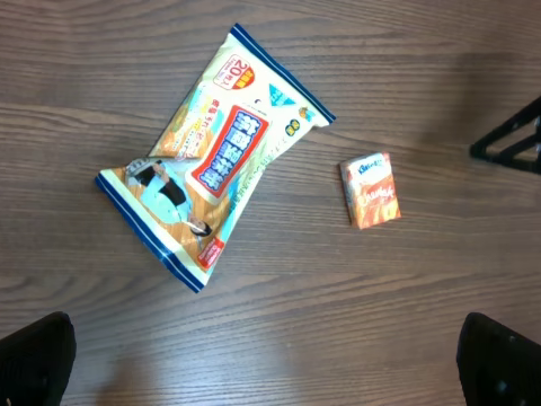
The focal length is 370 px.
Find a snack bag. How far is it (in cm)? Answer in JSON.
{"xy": [179, 192], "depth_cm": 32.8}
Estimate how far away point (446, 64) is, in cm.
43.8
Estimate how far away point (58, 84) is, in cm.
34.0
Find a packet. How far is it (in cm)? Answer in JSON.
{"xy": [366, 174], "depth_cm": 40.8}
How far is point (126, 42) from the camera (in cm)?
35.1
